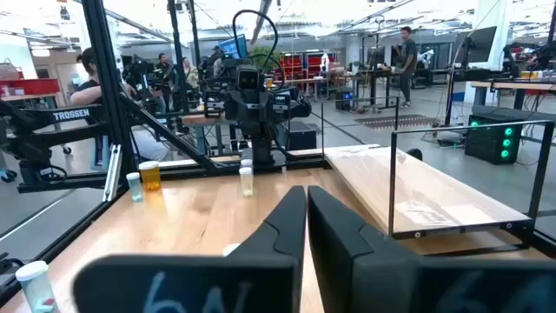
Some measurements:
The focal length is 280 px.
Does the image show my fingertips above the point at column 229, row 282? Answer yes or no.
yes
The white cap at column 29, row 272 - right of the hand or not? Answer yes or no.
no
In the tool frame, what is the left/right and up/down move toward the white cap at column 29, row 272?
left by 0.296 m / down by 0.184 m
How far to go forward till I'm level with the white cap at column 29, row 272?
0.154 m
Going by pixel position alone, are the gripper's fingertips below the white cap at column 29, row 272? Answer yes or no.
no
